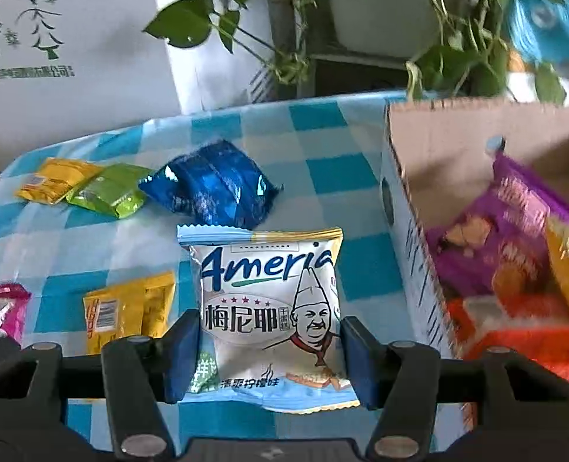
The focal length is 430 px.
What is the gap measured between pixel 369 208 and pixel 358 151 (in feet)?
0.28

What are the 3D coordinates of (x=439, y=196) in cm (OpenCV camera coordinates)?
(12.3, -2.6, 33.0)

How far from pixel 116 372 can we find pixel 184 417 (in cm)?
18.1

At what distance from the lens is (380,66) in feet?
2.08

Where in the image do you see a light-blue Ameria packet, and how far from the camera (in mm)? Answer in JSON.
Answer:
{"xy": [267, 281], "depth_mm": 144}

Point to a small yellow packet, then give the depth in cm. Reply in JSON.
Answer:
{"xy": [56, 180], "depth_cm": 38.2}

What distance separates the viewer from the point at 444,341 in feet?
0.63

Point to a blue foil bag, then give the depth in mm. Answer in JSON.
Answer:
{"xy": [214, 190], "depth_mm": 308}

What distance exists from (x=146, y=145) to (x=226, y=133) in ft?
0.28

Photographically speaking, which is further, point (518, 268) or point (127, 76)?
point (127, 76)

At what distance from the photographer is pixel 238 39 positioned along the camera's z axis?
552 mm

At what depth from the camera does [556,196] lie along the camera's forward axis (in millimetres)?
263

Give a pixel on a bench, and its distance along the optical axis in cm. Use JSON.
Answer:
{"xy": [56, 302], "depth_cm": 29.4}

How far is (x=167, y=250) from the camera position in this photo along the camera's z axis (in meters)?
0.33

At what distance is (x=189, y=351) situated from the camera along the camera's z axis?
0.381 feet

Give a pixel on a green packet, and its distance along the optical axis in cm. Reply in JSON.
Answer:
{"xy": [111, 190], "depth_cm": 36.1}

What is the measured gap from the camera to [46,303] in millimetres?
294

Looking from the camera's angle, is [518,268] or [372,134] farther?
[372,134]

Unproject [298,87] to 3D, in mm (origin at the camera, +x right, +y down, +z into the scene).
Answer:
(23, -230, 680)

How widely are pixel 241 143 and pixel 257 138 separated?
0.061ft

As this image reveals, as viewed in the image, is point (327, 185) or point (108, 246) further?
point (327, 185)

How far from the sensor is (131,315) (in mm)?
264

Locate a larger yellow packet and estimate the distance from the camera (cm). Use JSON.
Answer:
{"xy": [129, 311], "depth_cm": 26.7}
